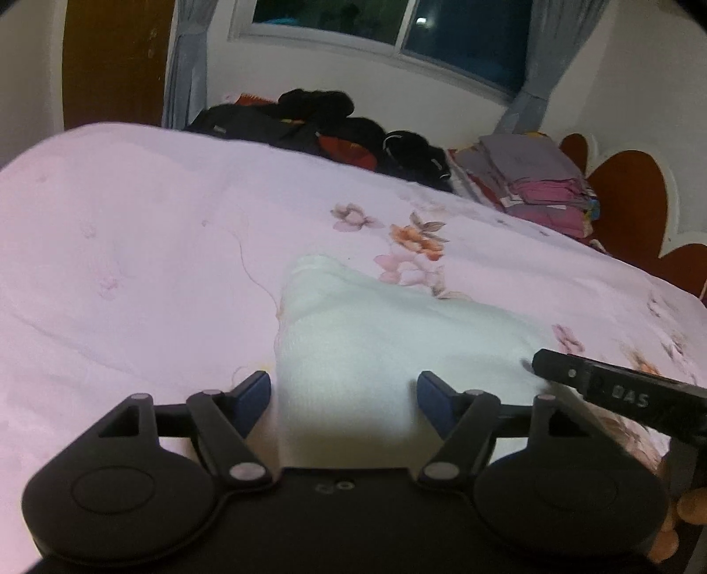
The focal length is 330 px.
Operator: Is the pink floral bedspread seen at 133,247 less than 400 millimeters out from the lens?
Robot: Yep.
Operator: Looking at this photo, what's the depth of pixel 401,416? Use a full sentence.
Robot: Pixel 401,416 sits 143 millimeters from the camera.
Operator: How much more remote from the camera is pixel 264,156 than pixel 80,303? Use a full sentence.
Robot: How much farther pixel 264,156 is than pixel 80,303 from the camera: 219 millimeters.
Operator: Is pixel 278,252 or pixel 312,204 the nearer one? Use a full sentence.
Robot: The nearer to the camera, of pixel 278,252 and pixel 312,204, is pixel 278,252.
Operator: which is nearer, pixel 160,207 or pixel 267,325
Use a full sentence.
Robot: In the depth comparison of pixel 160,207 and pixel 267,325, the closer one is pixel 267,325.
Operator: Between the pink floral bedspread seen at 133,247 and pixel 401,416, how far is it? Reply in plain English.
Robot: Straight-line distance, pixel 401,416 to the pink floral bedspread seen at 133,247: 246 millimeters.
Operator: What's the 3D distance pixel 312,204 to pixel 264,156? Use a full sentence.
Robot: In the real scene, pixel 312,204 and pixel 264,156 are separated by 133 millimeters, point to point.
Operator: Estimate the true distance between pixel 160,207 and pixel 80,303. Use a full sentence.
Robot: Measured point to point, pixel 160,207 and pixel 80,303 are 134 millimeters apart.
